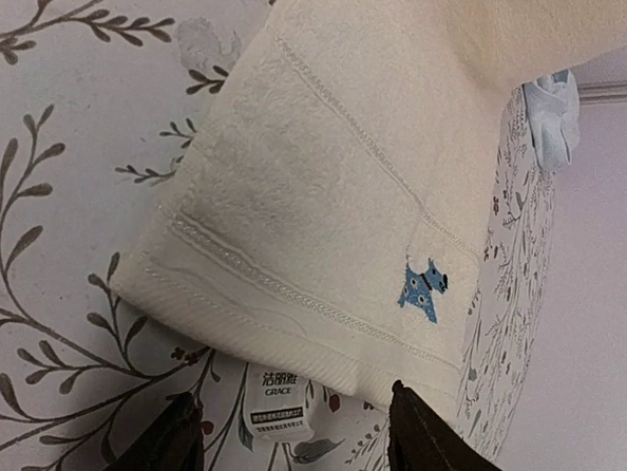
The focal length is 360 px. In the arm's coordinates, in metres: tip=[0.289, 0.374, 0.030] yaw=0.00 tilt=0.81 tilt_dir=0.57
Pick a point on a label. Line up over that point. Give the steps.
Label: pixel (276, 414)
Where the gripper would land: (247, 380)
Gap right in the picture: about 0.010 m
Gap up in the picture: about -0.016 m
Picture right, in the arm's axes = (cos(yaw), sin(yaw)) = (cos(0.00), sin(0.00)) = (1.000, 0.000)
Picture up, in the arm's axes = (-sin(yaw), cos(yaw)) = (0.000, 1.000)
Move = gap right * picture right + gap up * picture up = 0.010 * (1.000, 0.000) + (-0.016) * (0.000, 1.000) = (0.010, -0.016) m
Target = tip + move = (0.289, 0.374) + (0.010, -0.016) = (0.299, 0.358) m
Distance to move = sqrt(0.010^2 + (-0.016)^2) = 0.019 m
Lined up before the move (within 0.02 m)? 0.019 < 0.02, so yes
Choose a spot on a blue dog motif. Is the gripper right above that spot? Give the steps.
Blue dog motif: pixel (417, 293)
Where the gripper would land: (247, 380)
Gap right in the picture: about 0.098 m
Gap up in the picture: about 0.014 m
Picture right, in the arm's axes = (cos(yaw), sin(yaw)) = (cos(0.00), sin(0.00)) = (1.000, 0.000)
Picture up, in the arm's axes = (-sin(yaw), cos(yaw)) = (0.000, 1.000)
Move = gap right * picture right + gap up * picture up = 0.098 * (1.000, 0.000) + 0.014 * (0.000, 1.000) = (0.098, 0.014) m
Target = tip + move = (0.289, 0.374) + (0.098, 0.014) = (0.387, 0.388) m
Distance to move = sqrt(0.098^2 + 0.014^2) = 0.099 m
Lined up (within 0.02 m)? 0.099 >= 0.02, so no
